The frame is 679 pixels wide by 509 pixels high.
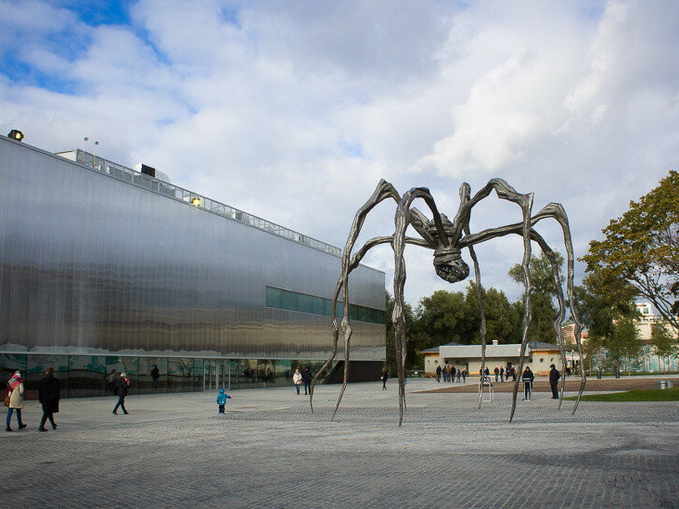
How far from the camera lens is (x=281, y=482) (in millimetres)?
7274

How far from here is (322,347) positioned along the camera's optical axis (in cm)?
4907

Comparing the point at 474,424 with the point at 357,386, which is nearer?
the point at 474,424

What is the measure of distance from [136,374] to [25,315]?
7792 mm

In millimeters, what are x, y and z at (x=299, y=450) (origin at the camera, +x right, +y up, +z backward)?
(-704, -3461, -10184)

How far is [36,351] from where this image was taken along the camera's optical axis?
84.9ft

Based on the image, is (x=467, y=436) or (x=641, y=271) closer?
(x=467, y=436)

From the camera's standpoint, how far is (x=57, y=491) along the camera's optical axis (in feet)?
23.4

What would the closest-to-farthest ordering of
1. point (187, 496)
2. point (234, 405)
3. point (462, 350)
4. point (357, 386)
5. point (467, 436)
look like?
point (187, 496) < point (467, 436) < point (234, 405) < point (357, 386) < point (462, 350)

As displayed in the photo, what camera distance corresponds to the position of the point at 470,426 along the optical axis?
13324 mm

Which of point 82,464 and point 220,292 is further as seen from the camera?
point 220,292

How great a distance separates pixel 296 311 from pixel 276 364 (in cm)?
449

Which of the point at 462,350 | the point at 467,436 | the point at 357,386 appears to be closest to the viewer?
the point at 467,436

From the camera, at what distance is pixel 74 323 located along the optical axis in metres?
27.7

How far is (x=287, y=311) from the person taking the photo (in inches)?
1741

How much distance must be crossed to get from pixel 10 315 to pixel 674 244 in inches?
1143

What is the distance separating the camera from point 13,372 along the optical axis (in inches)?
1003

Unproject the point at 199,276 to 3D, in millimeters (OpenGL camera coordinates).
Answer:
(-8541, -1387, -36053)

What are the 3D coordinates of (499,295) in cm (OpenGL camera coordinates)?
(2131, -545, -7532)

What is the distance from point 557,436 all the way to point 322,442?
4.64 m

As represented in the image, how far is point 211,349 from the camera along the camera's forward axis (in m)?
36.5

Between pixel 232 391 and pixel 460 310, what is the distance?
4152cm

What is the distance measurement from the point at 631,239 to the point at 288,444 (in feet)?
70.3
